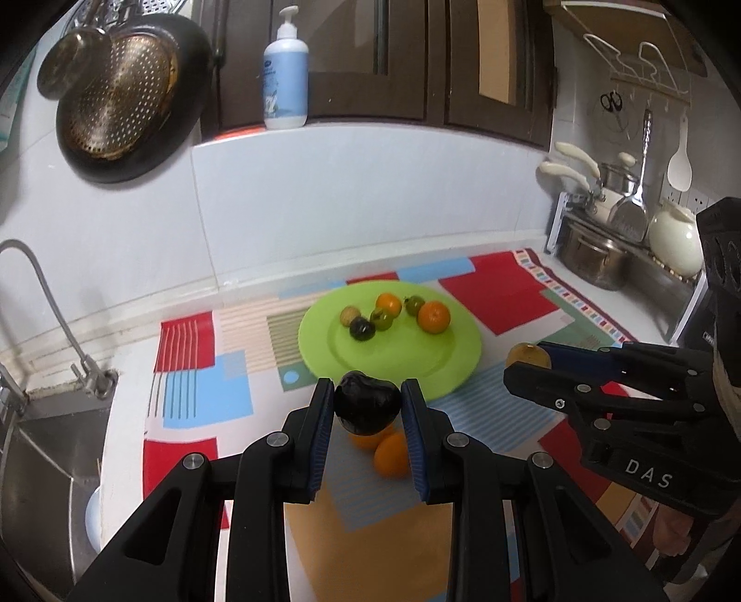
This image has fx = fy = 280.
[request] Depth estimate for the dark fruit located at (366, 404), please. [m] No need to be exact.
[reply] The camera is separated from the dark fruit located at (366, 404) by 0.11 m.
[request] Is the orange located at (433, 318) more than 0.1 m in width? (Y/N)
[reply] N
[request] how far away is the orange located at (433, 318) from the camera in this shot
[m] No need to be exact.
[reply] The estimated depth of the orange located at (433, 318) from the camera is 0.34 m.
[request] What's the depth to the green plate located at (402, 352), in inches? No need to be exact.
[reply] The distance from the camera to the green plate located at (402, 352) is 13 in.
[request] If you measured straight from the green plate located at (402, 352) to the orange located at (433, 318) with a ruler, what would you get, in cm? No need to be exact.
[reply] distance from the green plate located at (402, 352) to the orange located at (433, 318) is roughly 6 cm
